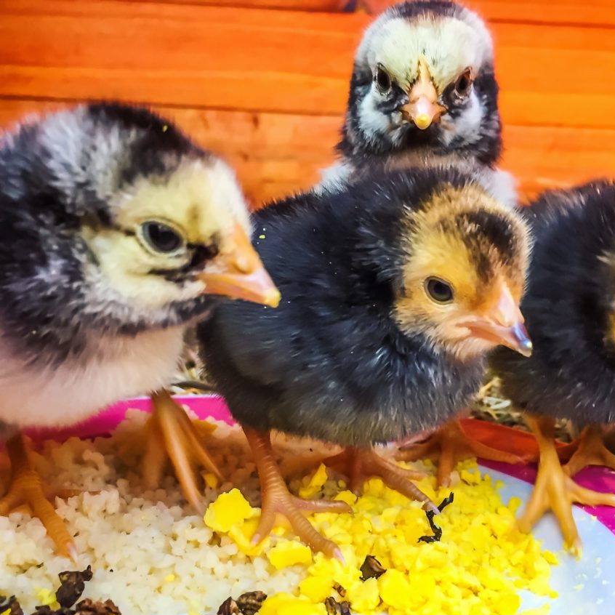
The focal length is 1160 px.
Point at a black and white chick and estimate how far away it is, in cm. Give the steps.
Pixel: (368, 323)
Edges: (255, 541), (482, 187)
Size in pixels = √((482 − 255)² + (541 − 187)²) = 421 px
True size ≈ 9.5 cm
Distance = focal length × true size / size in pixels = 1160 × 9.5 / 421 = 26.2 cm
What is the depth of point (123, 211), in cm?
23.7
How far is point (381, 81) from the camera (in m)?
0.328
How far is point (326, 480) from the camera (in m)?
0.311
